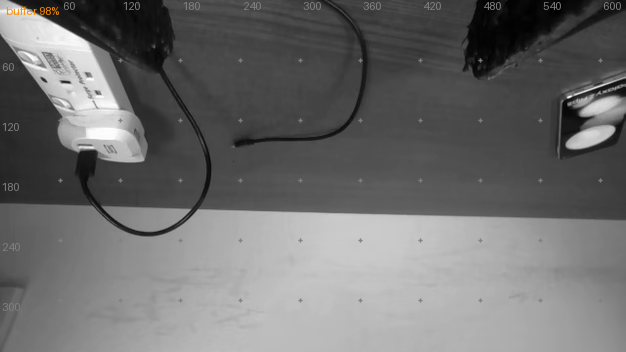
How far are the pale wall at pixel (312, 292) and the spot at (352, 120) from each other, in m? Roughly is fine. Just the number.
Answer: 0.32
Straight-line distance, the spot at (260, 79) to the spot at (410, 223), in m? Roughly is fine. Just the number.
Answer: 0.47
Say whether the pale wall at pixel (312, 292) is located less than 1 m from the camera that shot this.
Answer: Yes.
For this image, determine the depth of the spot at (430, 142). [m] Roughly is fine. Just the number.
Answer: 0.44
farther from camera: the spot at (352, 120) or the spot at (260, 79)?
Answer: spot at (352, 120)
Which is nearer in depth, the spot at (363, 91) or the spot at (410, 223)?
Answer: spot at (363, 91)
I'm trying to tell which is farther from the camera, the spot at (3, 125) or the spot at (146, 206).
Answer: spot at (146, 206)
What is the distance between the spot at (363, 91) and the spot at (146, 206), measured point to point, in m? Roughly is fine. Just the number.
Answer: 0.45
